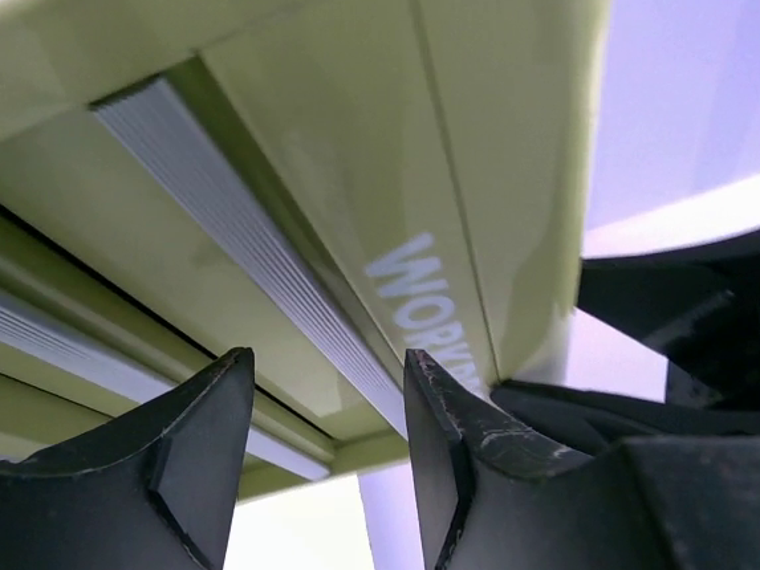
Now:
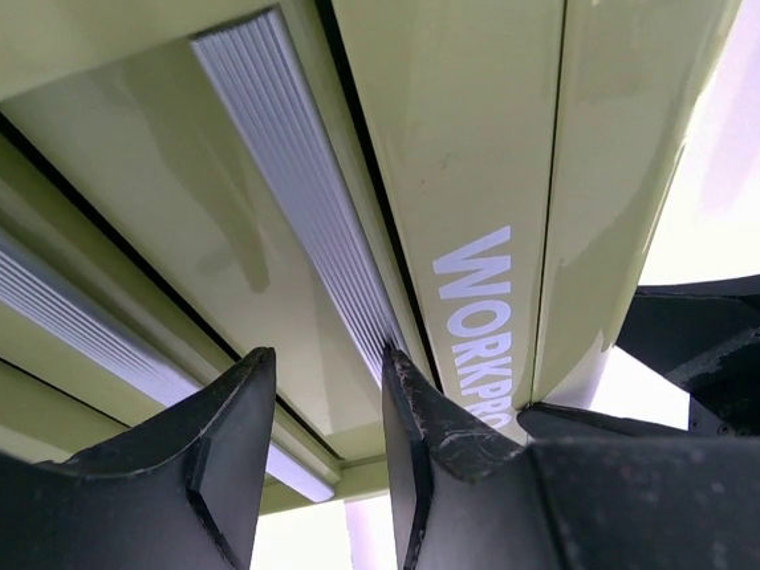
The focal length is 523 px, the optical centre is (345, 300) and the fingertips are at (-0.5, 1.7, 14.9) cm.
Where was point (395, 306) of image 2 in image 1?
[345, 306]
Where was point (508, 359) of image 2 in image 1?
[465, 345]
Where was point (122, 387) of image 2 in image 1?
[97, 388]
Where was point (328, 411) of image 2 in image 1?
[316, 398]
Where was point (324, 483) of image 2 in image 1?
[318, 462]
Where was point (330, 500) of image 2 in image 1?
[327, 478]
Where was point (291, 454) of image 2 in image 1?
[280, 439]
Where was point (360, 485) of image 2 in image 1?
[356, 462]
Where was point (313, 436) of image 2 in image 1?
[304, 421]
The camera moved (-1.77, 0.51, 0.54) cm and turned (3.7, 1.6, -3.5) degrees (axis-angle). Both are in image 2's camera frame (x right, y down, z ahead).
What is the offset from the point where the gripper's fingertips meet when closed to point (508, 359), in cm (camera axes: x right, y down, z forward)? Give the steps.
Same point in image 1: (465, 345)
Lens distortion: small
With the camera's turn undone = (465, 345) rotated by (-3.7, -1.6, 3.5) degrees = (447, 386)
Disparity in x = 447 - 508 = -61 px
Pixels from centre = 447 - 345 = 102 px
Depth = (focal length * move right - pixels from centre * move ahead) / disparity = (523 * (-1.77) - 102 * 0.54) / (-61) = (-925.71 - 55.08) / (-61) = -980.79 / (-61) = 16.1 cm
Right of the camera = (x - centre x) * depth / focal length = (508 - 345) * 16.1 / 523 = 5.0 cm
Down from the camera = (y - centre y) * depth / focal length = (359 - 300) * 16.1 / 523 = 1.8 cm
From the fingertips = (right, down, depth) - fingertips = (5.0, 1.8, 16.1) - (-0.5, 1.7, 14.9) = (5.5, 0.1, 1.2) cm
Would the fingertips close on that exact spot? no
